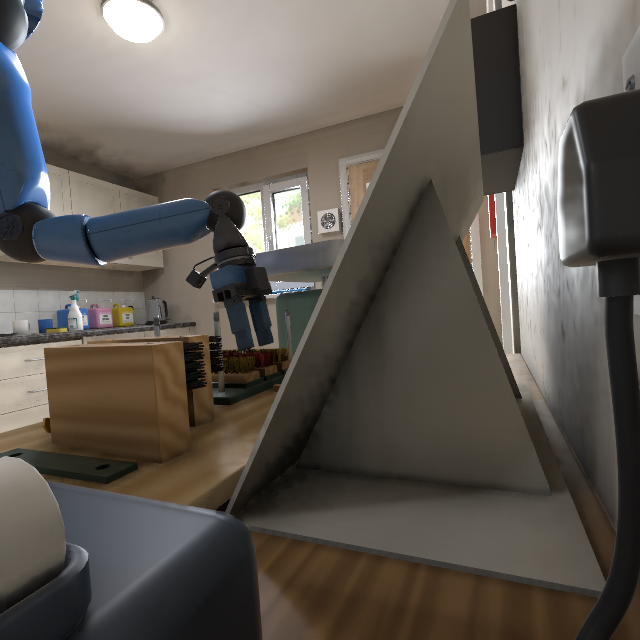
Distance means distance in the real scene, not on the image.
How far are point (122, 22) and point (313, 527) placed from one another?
2.12 metres

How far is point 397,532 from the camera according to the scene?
0.21 meters

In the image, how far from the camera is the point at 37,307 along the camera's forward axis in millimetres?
2777

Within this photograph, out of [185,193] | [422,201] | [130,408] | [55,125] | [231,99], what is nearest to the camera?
[422,201]

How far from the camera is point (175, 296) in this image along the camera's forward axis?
11.453 ft

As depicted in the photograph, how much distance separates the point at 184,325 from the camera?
128.91 inches

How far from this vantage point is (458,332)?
0.839 feet

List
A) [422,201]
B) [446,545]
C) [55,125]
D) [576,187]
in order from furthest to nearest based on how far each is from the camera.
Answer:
[55,125]
[422,201]
[446,545]
[576,187]

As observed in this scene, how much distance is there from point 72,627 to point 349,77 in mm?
2624

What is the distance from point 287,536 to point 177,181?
12.041ft

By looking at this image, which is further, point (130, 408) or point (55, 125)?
point (55, 125)

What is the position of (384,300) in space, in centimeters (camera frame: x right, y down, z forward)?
(4.5, -1.4, 27.4)

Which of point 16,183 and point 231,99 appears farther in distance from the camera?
point 231,99

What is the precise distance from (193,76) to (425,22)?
48.28 inches

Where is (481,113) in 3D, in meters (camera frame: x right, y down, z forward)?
(0.239, -0.305, 0.580)

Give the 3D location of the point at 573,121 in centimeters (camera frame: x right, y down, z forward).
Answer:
(6.6, -5.2, 10.2)

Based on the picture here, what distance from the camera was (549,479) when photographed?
26.0 cm

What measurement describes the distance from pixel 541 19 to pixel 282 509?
0.46 metres

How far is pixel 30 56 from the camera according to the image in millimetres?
1898

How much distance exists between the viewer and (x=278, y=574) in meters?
0.19

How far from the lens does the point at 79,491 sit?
0.15 m

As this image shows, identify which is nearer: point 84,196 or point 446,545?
point 446,545

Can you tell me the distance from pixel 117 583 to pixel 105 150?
3556mm
